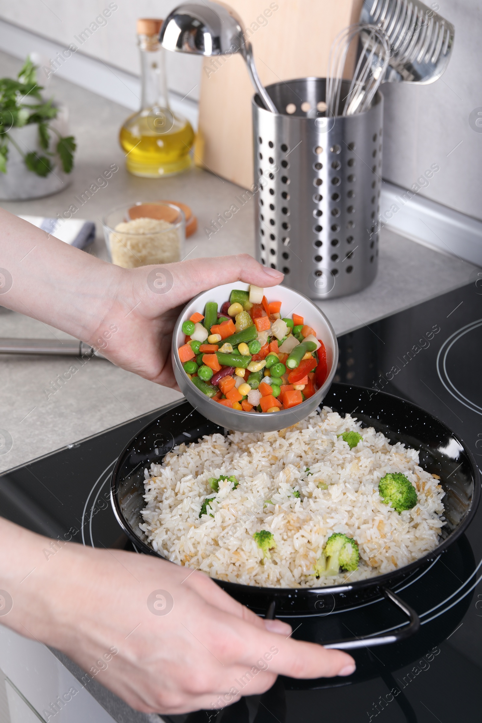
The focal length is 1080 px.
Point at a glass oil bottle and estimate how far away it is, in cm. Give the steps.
Position in the image: (155, 117)
Endpoints: (148, 20), (158, 176)
Span in the image = sqrt((158 - 148)^2 + (176 - 20)^2) = 156 px
True span ≈ 17.3 cm
Distance from the camera = focal length * true span / span in the image = 1080 * 17.3 / 156 = 119.8 cm
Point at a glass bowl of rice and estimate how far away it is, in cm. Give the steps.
Position in the image: (144, 234)
Endpoints: (104, 237), (185, 230)
Span in the image = sqrt((185 - 104)^2 + (237 - 230)^2) = 81 px
True span ≈ 7.6 cm
Distance from the camera = focal length * true span / span in the image = 1080 * 7.6 / 81 = 101.3 cm
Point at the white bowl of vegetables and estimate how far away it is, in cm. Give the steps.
Position in the image: (253, 356)
Endpoints: (172, 343), (335, 368)
Span in the image = sqrt((335 - 172)^2 + (368 - 343)^2) = 165 px
True span ≈ 12.3 cm
Distance from the camera = focal length * true span / span in the image = 1080 * 12.3 / 165 = 80.5 cm
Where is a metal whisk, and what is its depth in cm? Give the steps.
Position in the image: (362, 71)
Endpoints: (341, 115), (371, 25)
Span in the image = sqrt((371 - 341)^2 + (115 - 25)^2) = 95 px
True span ≈ 8.3 cm
Distance from the camera = focal length * true span / span in the image = 1080 * 8.3 / 95 = 94.4 cm
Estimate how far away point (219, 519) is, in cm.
74.2
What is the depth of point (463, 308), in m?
0.979
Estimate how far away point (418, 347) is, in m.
0.933
